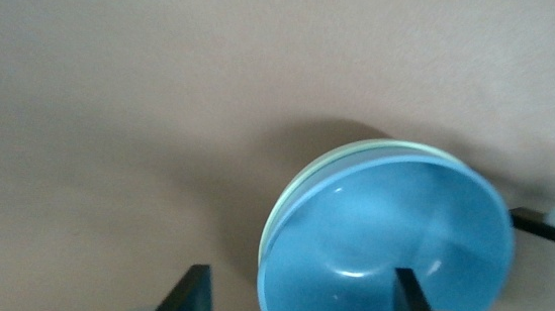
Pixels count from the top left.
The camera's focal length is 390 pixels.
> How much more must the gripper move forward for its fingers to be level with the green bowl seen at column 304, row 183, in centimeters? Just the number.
1.3
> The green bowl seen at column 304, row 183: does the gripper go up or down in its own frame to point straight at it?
up
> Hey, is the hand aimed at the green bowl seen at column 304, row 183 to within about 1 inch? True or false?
false
